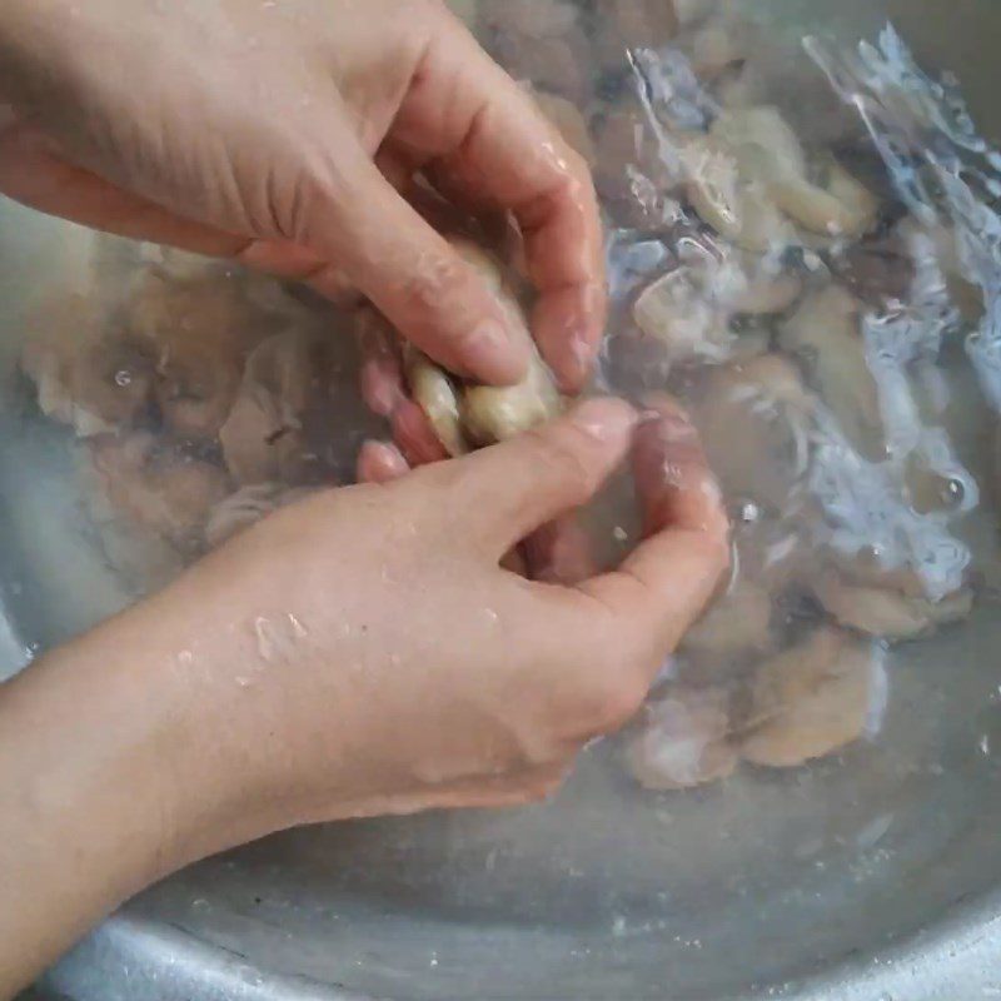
**How far does the camera sit from the food in water at (486, 401)? Use centimetres. Round it.**
46 cm

**What's the minimum gripper opening that fits around the food in water at (486, 401)? Use centimetres. Round it.**
4 cm

